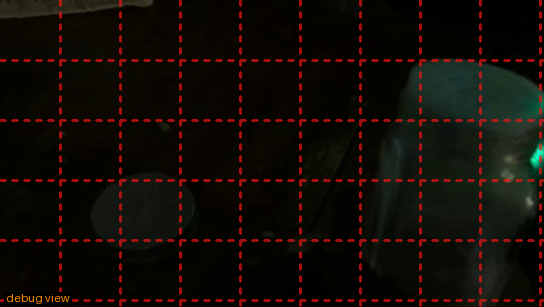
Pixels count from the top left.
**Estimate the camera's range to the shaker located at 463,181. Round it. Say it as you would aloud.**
Twelve centimetres

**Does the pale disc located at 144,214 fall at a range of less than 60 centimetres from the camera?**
Yes

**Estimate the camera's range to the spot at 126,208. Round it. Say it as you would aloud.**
Twenty-three centimetres

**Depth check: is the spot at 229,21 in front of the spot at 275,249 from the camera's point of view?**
No

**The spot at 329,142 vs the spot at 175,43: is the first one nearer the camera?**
Yes

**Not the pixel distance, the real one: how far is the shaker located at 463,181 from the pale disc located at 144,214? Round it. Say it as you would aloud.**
Fifteen centimetres

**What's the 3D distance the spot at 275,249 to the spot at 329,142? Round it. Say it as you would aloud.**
Eight centimetres

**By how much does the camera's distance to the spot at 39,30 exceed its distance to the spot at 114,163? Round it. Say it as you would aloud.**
Eight centimetres

